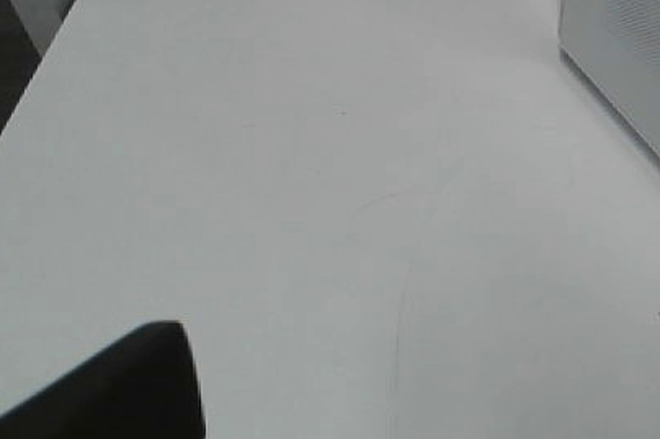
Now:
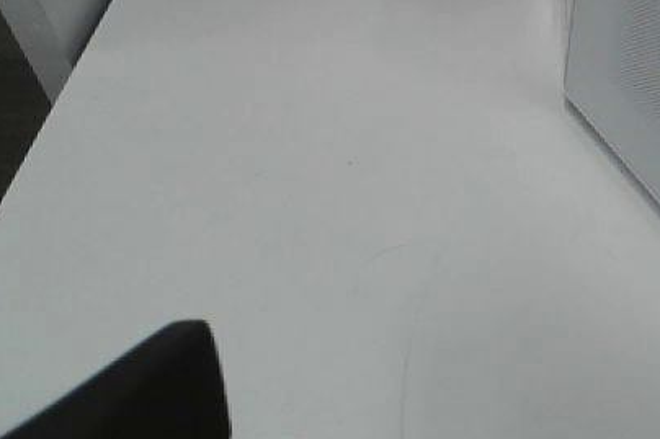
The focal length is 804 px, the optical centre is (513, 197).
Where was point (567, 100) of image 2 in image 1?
[562, 51]
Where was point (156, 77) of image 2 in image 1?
[146, 29]
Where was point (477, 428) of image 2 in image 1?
[472, 369]
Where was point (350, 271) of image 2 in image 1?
[344, 219]
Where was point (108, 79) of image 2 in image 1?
[98, 31]
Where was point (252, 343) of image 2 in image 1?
[245, 288]
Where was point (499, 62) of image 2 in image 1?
[493, 16]
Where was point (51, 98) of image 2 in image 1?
[40, 51]
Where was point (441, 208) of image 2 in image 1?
[435, 157]
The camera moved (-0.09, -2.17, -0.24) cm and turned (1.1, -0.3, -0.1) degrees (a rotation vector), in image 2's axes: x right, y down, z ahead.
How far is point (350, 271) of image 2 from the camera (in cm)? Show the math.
Match in image 1: (344, 219)
Lens distortion: small
Corrected for the turn = (344, 219) rotated by (-1.1, 0.3, 0.1) degrees = (348, 234)
Shift in y = 234 - 271 = -37 px
Pixels from centre = 234 - 197 = 37 px
Depth = (focal length × move down - pixels from centre × move ahead) / shift = (804 × (-2.17) - 37 × (-0.24)) / (-37) = (-1744.68 - (-8.88)) / (-37) = -1735.8 / (-37) = 46.9 cm
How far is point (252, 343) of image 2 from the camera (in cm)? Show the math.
Match in image 1: (245, 288)
Lens distortion: small
Corrected for the turn = (245, 288) rotated by (-1.1, 0.3, 0.1) degrees = (249, 303)
Shift in y = 303 - 343 = -40 px
Pixels from centre = 303 - 197 = 106 px
Depth = (focal length × move down - pixels from centre × move ahead) / shift = (804 × (-2.17) - 106 × (-0.24)) / (-40) = (-1744.68 - (-25.44)) / (-40) = -1719.24 / (-40) = 43.0 cm
